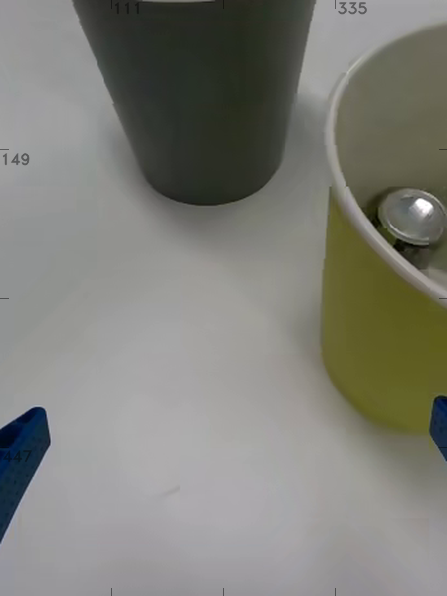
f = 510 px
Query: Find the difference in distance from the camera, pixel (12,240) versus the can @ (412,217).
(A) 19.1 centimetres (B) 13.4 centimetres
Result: (B) 13.4 centimetres
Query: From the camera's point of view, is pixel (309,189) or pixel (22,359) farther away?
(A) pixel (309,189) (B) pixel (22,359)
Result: (A) pixel (309,189)
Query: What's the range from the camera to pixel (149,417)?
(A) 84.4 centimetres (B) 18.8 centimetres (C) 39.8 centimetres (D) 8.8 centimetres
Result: (C) 39.8 centimetres
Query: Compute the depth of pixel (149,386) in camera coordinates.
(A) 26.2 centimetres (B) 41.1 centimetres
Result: (B) 41.1 centimetres
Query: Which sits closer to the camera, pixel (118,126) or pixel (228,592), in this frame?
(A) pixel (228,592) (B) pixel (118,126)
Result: (A) pixel (228,592)
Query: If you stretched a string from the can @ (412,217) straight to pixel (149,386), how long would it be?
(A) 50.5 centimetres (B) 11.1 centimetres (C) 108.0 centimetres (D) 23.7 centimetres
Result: (D) 23.7 centimetres
